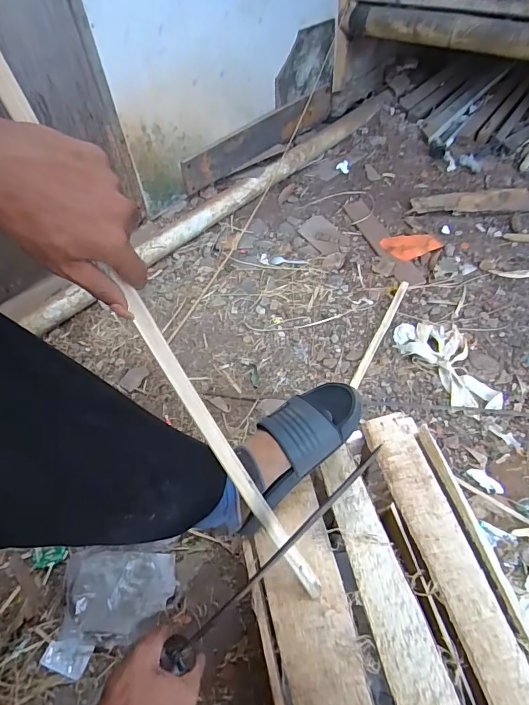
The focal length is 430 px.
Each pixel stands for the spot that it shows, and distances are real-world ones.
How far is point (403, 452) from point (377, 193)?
144.7cm

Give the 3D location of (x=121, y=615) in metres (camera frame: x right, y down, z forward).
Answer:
(-0.289, 0.534, 0.885)

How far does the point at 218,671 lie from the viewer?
0.85 meters

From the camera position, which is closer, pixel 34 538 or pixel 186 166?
pixel 34 538

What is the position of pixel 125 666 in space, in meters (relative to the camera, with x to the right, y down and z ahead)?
(-0.130, 0.294, 0.409)

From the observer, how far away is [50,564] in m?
0.98

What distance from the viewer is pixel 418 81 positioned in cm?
227.5

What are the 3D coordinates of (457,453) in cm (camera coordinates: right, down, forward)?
(48.8, 25.7, 110.2)

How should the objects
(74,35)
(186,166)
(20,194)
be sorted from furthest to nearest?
(186,166)
(74,35)
(20,194)

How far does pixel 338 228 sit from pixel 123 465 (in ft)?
4.82

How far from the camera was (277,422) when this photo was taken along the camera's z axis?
23.67 inches

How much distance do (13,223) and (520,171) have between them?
2.16 meters

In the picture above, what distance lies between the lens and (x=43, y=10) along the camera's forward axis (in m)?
1.11

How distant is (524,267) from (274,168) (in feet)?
3.40

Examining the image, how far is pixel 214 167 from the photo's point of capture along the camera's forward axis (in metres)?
1.74

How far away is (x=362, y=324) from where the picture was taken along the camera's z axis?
1.39 metres

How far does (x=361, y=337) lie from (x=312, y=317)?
175 millimetres

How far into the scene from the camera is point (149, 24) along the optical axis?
1.38m

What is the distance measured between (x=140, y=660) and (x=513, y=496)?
93.3 cm

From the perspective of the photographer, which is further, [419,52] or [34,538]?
[419,52]

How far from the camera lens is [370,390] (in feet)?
4.05

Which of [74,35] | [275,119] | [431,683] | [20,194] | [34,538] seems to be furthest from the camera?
[275,119]

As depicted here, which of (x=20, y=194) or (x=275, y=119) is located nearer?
(x=20, y=194)
